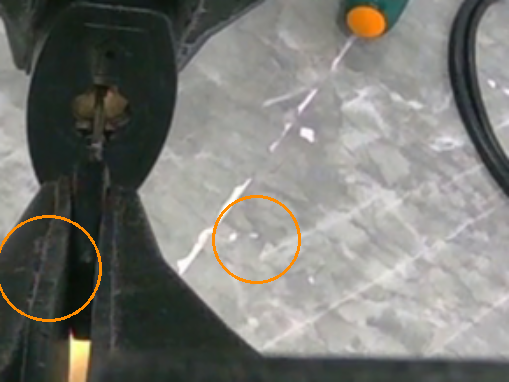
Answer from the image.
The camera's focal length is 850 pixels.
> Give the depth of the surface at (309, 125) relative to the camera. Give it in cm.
35.8
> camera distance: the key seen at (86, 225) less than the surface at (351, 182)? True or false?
True
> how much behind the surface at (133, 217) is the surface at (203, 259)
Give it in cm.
18.7
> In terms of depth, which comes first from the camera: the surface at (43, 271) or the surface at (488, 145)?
surface at (43, 271)
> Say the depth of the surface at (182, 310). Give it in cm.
9.1
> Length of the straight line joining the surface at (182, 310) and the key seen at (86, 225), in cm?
3.6
